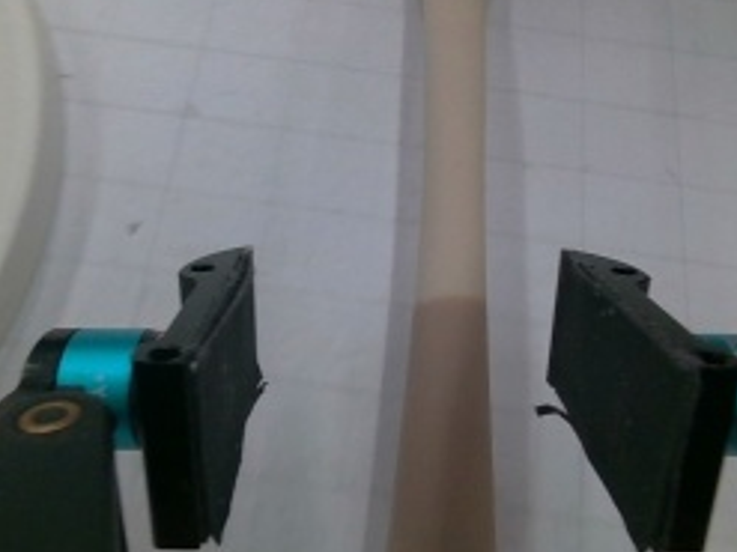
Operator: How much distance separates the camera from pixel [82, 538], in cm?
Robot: 5.2cm
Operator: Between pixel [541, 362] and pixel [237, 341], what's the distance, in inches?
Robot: 2.8in
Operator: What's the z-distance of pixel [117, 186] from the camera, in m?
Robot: 0.141m
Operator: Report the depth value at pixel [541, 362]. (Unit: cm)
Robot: 13.6cm
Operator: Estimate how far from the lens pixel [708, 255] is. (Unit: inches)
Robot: 5.9in
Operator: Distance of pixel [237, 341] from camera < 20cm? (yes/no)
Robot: yes
